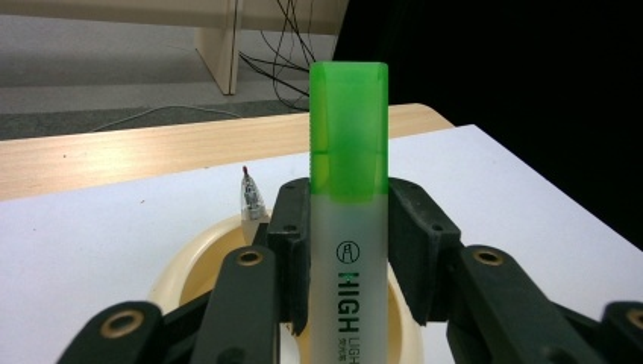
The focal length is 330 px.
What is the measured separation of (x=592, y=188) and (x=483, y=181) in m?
0.551

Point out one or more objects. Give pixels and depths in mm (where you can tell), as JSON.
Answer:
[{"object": "clear pen", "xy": [249, 196]}, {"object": "green highlighter", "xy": [349, 197], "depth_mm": 84}, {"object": "cream pen holder", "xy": [182, 266], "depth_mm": 116}]

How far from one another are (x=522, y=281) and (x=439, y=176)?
32.9cm

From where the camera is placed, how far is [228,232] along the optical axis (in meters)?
0.132

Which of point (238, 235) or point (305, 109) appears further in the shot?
point (305, 109)

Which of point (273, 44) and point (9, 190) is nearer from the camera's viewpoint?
point (9, 190)

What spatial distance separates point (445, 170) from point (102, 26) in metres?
2.269

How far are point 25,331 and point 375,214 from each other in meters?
0.205

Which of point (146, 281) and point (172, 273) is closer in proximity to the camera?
point (172, 273)

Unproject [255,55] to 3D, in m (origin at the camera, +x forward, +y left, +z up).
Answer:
(2.036, 0.409, 0.788)

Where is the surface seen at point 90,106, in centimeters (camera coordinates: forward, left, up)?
(137.7, 97.6, 31.9)

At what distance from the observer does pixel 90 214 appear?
0.763 feet

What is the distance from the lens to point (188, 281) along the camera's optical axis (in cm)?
11.5

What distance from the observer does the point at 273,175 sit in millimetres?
312

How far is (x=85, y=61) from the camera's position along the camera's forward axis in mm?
1607

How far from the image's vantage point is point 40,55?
1.558 m

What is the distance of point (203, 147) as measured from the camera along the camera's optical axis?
1.135ft

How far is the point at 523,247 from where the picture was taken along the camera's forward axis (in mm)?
319
